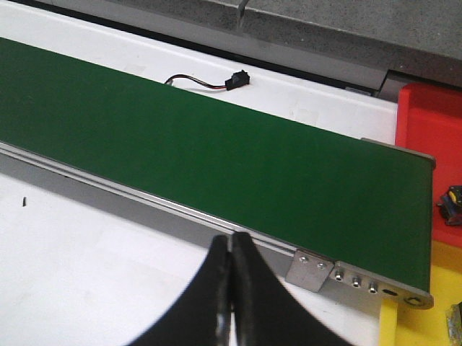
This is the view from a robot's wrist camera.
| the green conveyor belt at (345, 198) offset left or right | 10.7 centimeters to the right. |
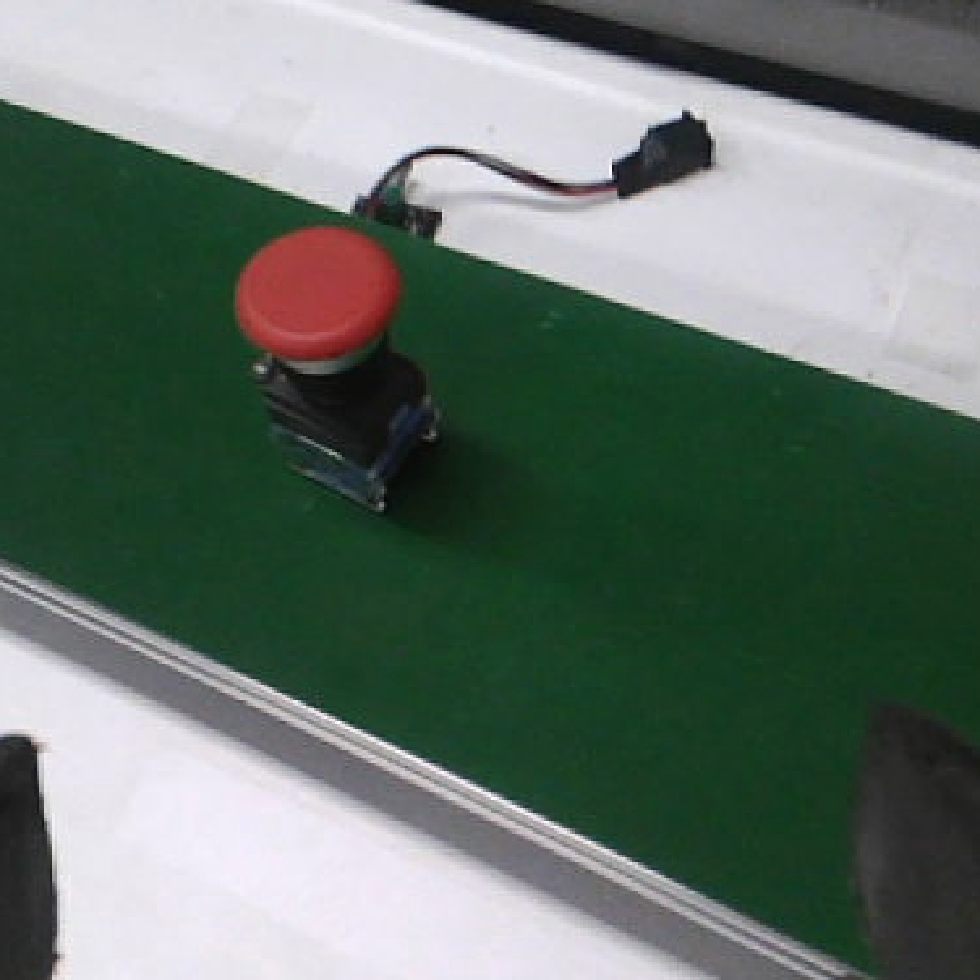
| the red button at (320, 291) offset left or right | 3.1 centimeters to the left. |
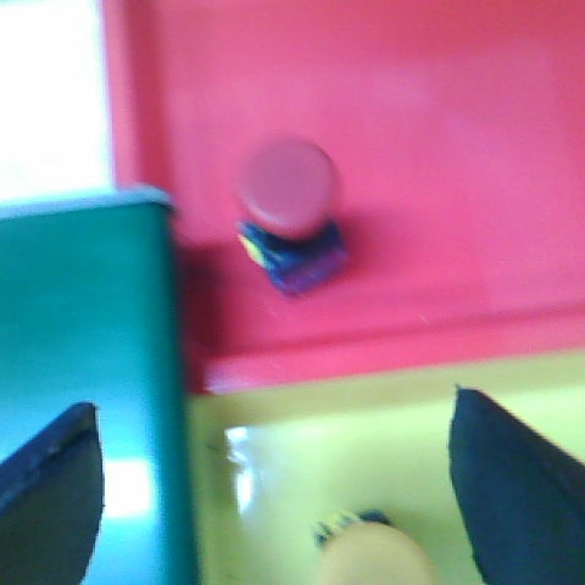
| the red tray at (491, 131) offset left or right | 10.6 centimeters to the right. |
